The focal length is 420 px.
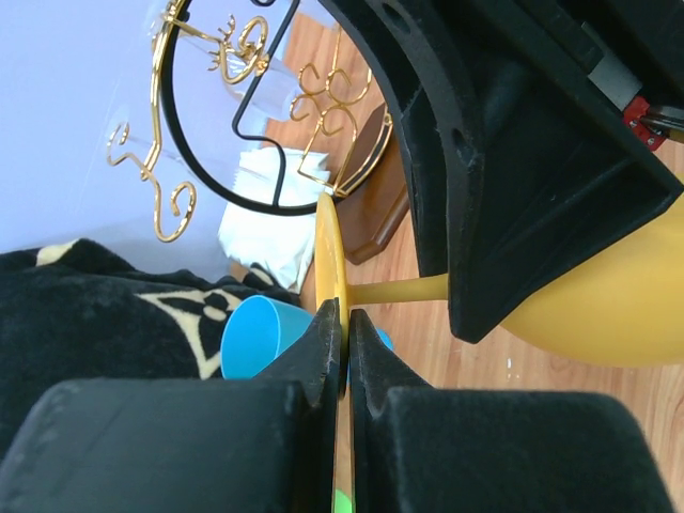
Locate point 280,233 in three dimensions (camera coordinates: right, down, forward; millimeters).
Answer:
(-99, -39, 607)

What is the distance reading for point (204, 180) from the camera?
0.410 metres

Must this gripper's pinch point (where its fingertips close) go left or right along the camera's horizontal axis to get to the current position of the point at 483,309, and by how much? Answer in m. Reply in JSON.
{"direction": "right", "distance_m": 0.045}

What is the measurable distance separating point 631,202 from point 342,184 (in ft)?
1.432

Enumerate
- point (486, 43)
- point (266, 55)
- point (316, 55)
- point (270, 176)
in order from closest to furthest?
1. point (486, 43)
2. point (266, 55)
3. point (270, 176)
4. point (316, 55)

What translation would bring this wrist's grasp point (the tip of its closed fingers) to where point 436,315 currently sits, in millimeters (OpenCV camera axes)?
(92, 39, 284)

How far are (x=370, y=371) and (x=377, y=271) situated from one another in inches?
16.35

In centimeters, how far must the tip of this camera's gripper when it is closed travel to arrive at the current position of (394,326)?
32.4

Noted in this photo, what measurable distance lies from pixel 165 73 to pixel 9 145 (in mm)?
335

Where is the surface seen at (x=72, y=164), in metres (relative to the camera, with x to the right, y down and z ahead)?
(-0.387, -0.135, 0.578)

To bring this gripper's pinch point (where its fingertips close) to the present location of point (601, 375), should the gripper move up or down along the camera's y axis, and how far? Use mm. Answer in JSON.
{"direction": "down", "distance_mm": 72}

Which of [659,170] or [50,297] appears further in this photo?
[50,297]

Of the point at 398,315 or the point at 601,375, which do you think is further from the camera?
the point at 398,315

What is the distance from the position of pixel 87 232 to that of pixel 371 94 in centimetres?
45.3

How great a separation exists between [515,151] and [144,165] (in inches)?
14.32

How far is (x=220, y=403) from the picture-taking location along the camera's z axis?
33 mm

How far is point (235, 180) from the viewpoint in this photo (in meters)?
0.769

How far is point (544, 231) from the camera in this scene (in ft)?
0.405

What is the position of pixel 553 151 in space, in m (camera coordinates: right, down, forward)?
(0.054, -0.029, 0.110)

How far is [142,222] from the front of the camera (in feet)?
2.138

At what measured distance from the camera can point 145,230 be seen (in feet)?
2.152

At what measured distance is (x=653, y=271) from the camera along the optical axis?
0.134m

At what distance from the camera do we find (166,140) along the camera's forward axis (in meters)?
0.674

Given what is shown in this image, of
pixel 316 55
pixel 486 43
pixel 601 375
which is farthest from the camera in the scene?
pixel 316 55

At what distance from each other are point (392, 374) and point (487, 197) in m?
0.058

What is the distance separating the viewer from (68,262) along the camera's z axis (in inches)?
20.15

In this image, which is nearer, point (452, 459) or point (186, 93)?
point (452, 459)
